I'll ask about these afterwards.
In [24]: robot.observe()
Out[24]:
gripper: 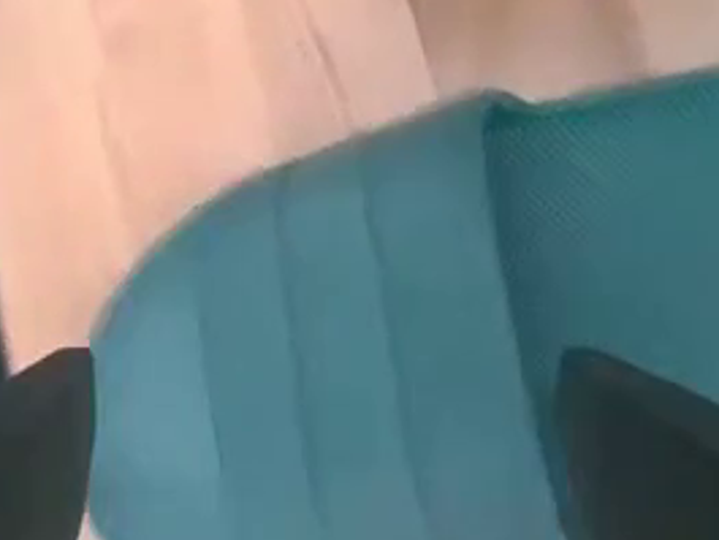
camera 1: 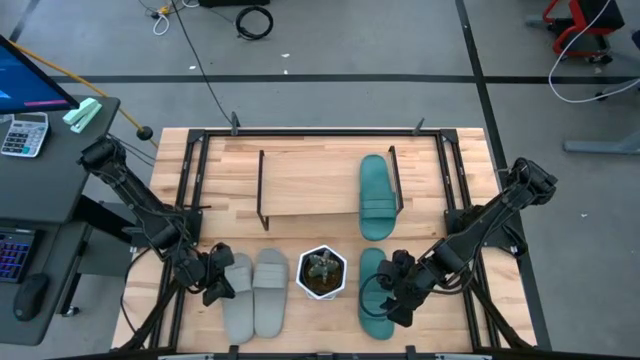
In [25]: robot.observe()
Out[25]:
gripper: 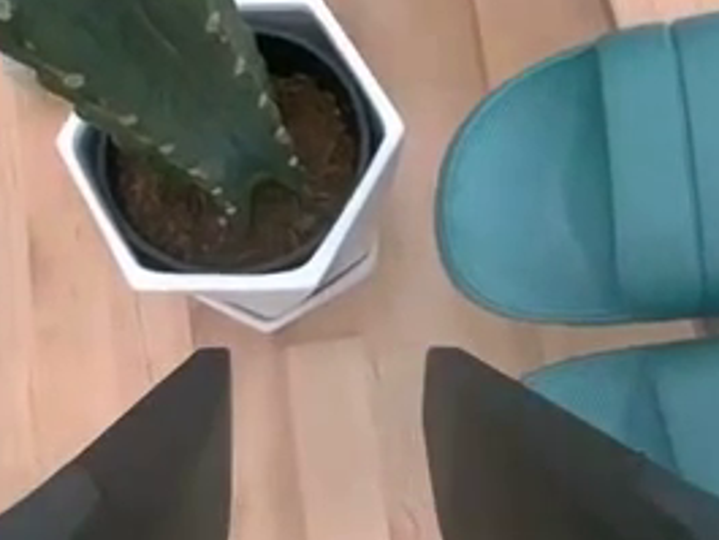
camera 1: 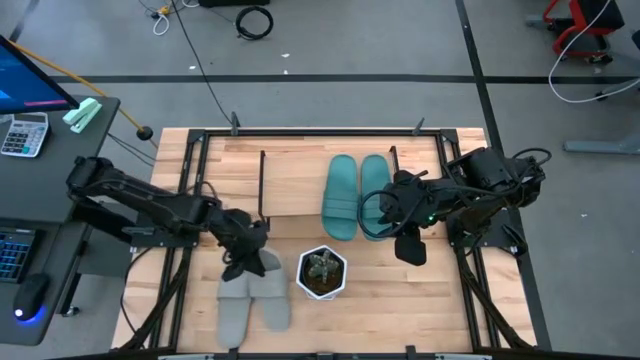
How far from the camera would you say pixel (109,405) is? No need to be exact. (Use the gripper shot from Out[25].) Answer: Roughly 48cm from the viewpoint.
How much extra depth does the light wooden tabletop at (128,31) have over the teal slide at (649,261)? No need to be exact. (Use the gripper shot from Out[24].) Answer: Roughly 6cm farther from the camera.
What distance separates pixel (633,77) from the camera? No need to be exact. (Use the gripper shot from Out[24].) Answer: Close to 22cm.
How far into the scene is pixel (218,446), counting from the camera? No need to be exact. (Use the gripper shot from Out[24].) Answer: That's 20cm.
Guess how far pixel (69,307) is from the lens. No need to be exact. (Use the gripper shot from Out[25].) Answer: The depth is 49cm.
